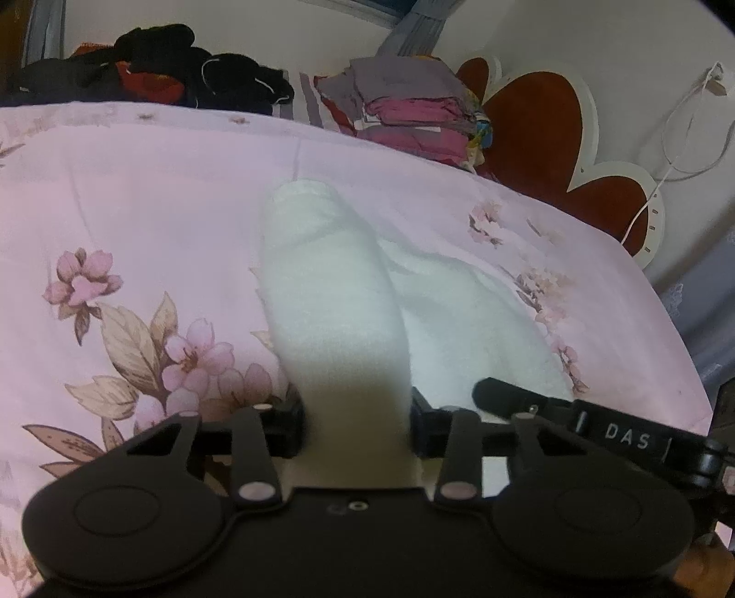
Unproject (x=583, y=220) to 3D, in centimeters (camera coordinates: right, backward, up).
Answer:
(75.2, -94.2, 31.0)

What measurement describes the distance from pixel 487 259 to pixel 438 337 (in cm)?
18.2

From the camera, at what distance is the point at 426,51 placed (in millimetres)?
1388

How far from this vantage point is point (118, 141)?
0.724 ft

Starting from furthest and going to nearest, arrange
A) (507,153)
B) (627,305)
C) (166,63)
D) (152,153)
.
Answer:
(507,153), (166,63), (627,305), (152,153)

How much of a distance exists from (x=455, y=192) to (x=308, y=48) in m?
1.524

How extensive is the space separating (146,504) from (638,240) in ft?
3.807

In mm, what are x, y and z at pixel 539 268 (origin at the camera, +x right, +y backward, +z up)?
(228, -389, 55)

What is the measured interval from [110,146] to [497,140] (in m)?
1.468

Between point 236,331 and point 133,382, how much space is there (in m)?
0.063

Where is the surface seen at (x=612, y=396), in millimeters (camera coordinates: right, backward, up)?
(287, -302, -95)

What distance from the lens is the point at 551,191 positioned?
3.477 feet

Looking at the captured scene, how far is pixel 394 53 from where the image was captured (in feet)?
4.456

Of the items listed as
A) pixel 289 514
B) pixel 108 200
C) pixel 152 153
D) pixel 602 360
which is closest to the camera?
pixel 289 514

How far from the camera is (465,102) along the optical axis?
1.116 m

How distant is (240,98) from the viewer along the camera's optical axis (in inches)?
32.96

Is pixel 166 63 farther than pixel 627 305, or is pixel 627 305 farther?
pixel 166 63

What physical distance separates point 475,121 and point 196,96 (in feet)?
3.347

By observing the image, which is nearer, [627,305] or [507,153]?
[627,305]

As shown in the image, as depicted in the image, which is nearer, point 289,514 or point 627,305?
point 289,514

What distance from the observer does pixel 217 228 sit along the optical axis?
0.212m

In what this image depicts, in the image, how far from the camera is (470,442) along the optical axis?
8.2cm

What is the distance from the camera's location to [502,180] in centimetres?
125.3
